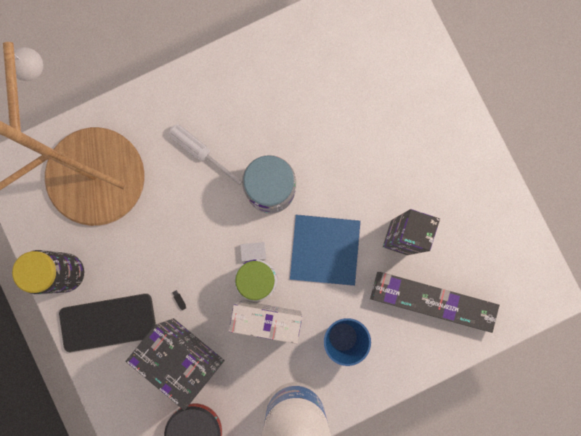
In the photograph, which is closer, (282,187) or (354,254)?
(282,187)

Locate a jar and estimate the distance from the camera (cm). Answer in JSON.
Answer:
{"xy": [269, 184], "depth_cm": 107.2}

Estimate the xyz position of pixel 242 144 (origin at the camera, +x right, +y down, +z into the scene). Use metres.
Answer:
(-0.077, -0.116, 1.187)

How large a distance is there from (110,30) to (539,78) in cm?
107.9

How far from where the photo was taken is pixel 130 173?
117.0 cm

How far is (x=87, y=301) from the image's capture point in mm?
1168

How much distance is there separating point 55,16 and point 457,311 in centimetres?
129.7

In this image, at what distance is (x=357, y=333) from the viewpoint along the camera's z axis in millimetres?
1147

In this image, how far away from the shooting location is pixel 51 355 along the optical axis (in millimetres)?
1806

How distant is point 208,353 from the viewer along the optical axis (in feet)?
3.636

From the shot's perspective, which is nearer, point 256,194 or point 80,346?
point 256,194

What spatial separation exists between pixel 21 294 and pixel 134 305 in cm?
77.9

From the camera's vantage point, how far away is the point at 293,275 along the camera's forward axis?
1.167 metres

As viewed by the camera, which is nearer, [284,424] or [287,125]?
[284,424]

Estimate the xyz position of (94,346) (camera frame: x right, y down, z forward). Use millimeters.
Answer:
(-303, 199, 1154)

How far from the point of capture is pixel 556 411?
1.795 m

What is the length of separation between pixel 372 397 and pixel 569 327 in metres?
0.854

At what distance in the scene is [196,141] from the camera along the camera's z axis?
3.825 ft
